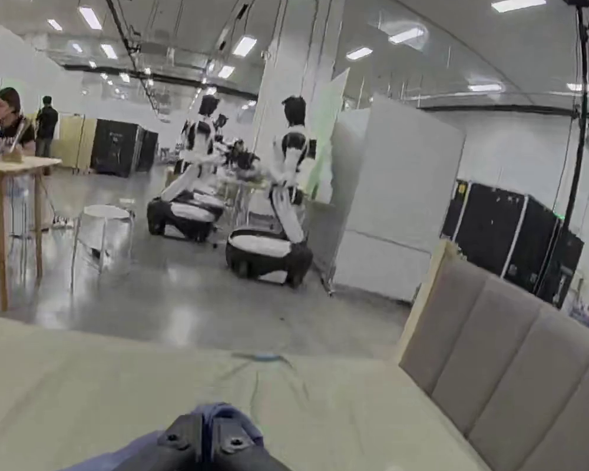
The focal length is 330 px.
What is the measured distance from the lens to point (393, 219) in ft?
9.640

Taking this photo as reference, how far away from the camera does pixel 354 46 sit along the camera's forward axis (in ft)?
21.255

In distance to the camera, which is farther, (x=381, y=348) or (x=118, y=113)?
(x=118, y=113)

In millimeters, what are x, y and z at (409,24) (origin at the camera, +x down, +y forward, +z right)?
(-4409, 6090, 2640)

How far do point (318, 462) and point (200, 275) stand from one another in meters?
2.192

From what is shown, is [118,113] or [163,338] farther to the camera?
[118,113]

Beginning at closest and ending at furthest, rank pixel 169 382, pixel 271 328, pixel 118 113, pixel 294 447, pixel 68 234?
pixel 294 447, pixel 169 382, pixel 271 328, pixel 68 234, pixel 118 113

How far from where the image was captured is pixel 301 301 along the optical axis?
257.3cm

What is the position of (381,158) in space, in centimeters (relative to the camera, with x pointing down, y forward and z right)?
(-65.7, 280.2, 75.3)

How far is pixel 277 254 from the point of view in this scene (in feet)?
8.648

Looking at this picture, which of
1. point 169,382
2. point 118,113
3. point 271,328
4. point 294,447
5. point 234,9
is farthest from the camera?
point 118,113

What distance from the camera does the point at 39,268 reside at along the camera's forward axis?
1.677 meters

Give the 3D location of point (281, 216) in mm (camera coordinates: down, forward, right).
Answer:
(-153, 2769, -106)

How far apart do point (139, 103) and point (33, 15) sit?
341.0 cm

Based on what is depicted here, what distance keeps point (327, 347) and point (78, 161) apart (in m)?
6.886

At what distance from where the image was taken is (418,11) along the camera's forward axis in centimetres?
569.1

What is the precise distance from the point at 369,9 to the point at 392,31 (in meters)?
0.770

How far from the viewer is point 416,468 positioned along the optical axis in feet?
1.678

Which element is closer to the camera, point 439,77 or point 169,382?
point 169,382

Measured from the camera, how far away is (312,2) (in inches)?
199.05

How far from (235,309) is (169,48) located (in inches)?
291.87

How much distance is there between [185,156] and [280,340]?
214.8 centimetres

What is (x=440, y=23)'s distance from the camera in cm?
584.6
